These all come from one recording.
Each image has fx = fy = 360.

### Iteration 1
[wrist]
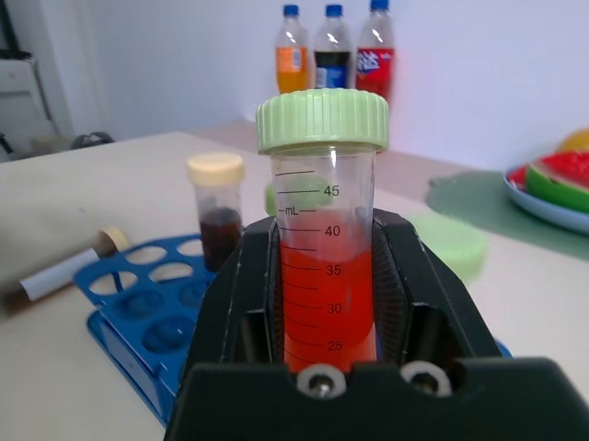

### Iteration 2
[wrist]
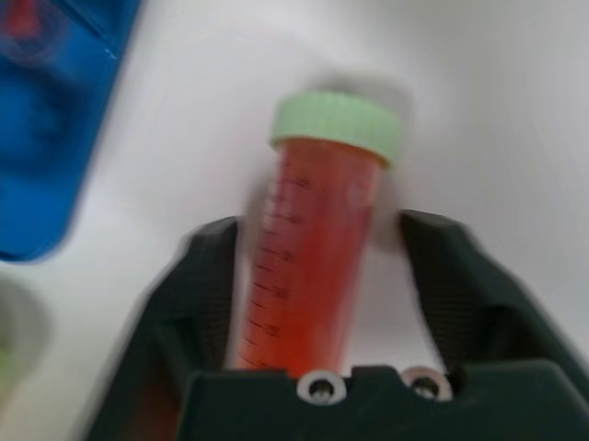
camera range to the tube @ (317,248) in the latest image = 8.8 cm
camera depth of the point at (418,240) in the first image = 8.0 cm
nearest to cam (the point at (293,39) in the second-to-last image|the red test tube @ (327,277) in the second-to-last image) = the red test tube @ (327,277) in the second-to-last image
